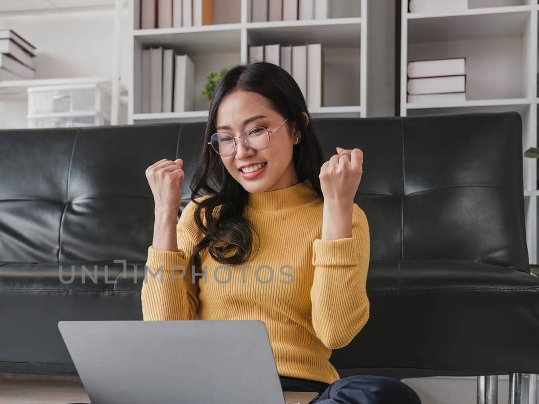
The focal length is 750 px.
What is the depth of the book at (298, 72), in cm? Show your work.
Opposite edges: (303, 45), (303, 96)
Real size ≈ 18.7 cm
Size in the image = 96 - 45 = 51 px
Distance from the camera = focal length · real size / size in the image = 750 · 18.7 / 51 = 275.0 cm
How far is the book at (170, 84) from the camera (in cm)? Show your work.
Opposite edges: (169, 49), (168, 112)
Real size ≈ 24.5 cm
Size in the image = √((169 - 168)² + (112 - 49)²) = 63 px
Distance from the camera = focal length · real size / size in the image = 750 · 24.5 / 63 = 291.7 cm
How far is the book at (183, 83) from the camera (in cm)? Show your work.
Opposite edges: (185, 54), (183, 112)
Real size ≈ 22.3 cm
Size in the image = √((185 - 183)² + (112 - 54)²) = 58 px
Distance from the camera = focal length · real size / size in the image = 750 · 22.3 / 58 = 288.4 cm
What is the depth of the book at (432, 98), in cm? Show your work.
Opposite edges: (406, 99), (465, 97)
Real size ≈ 20.6 cm
Size in the image = √((465 - 406)² + (99 - 97)²) = 59 px
Distance from the camera = focal length · real size / size in the image = 750 · 20.6 / 59 = 261.9 cm
